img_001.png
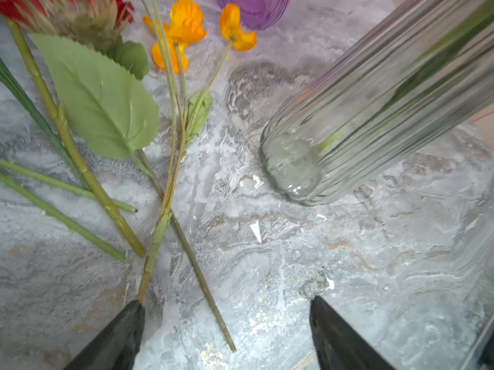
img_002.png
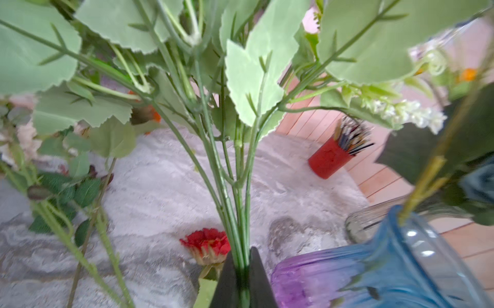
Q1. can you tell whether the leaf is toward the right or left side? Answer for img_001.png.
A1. left

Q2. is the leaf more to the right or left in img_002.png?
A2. right

